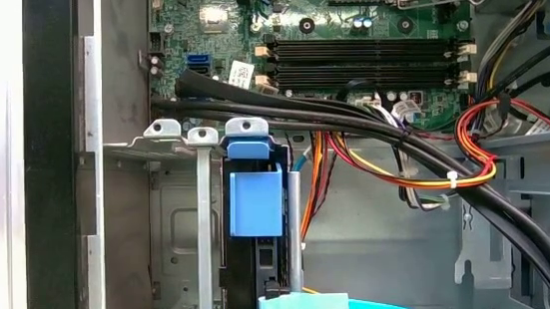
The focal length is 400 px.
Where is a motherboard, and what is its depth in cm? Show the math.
Position in the image: (287, 16)
Edge pixels: (150, 28), (470, 33)
Size in the image = √((470 - 150)² + (33 - 28)²) = 320 px
Physical size ≈ 24.3 cm
Distance from the camera = focal length × physical size / size in the image = 400 × 24.3 / 320 = 30.4 cm
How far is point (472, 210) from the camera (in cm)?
25.8
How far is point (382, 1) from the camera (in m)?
0.299
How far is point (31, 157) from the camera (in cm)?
14.4
